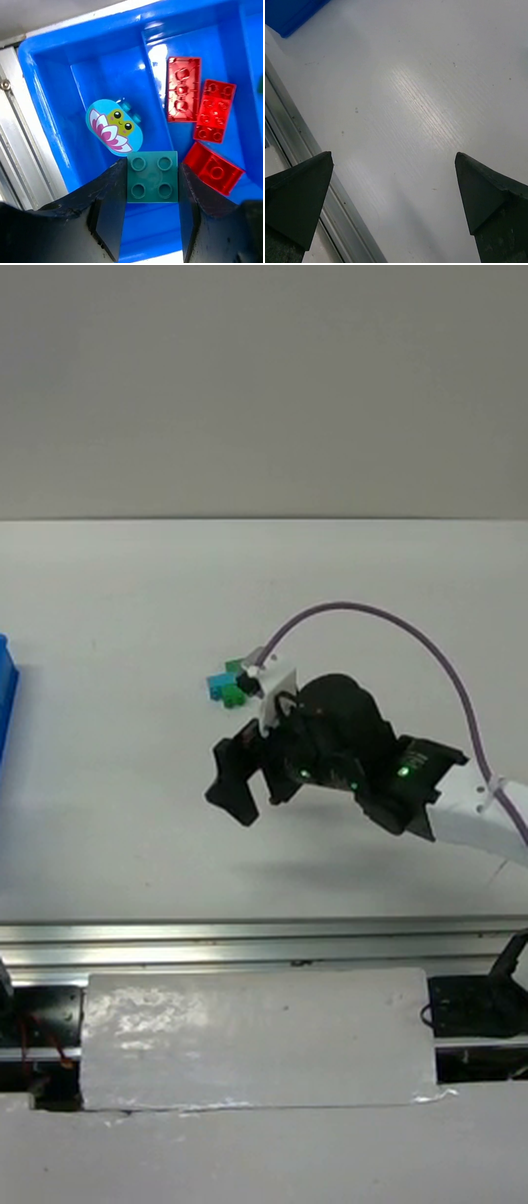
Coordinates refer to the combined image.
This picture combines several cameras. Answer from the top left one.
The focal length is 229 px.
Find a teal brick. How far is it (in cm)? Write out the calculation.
Position in the image: (153, 177)
Endpoints: (152, 151), (152, 202)
Span in pixels = 202 − 151 = 51 px
True span ≈ 3.1 cm
Depth = focal length × true span ÷ span in pixels = 229 × 3.1 ÷ 51 = 13.9 cm
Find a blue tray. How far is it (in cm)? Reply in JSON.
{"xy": [46, 110], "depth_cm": 16.8}
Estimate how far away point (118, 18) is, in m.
0.157
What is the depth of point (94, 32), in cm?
15.8
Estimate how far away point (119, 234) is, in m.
0.116
